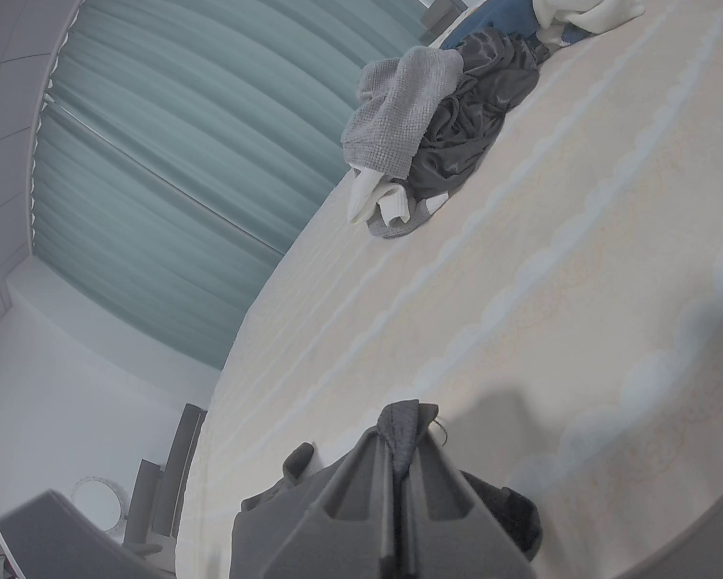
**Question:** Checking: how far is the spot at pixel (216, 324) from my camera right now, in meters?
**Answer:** Looks like 2.05 m.

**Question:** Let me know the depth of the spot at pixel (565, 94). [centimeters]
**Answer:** The depth is 15 cm.

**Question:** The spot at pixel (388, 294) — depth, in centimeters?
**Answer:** The depth is 23 cm.

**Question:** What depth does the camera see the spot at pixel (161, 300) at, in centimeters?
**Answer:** Close to 187 cm.

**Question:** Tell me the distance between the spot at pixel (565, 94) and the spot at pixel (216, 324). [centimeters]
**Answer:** About 245 cm, straight-line.

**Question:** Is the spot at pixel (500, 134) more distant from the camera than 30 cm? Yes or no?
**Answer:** No.

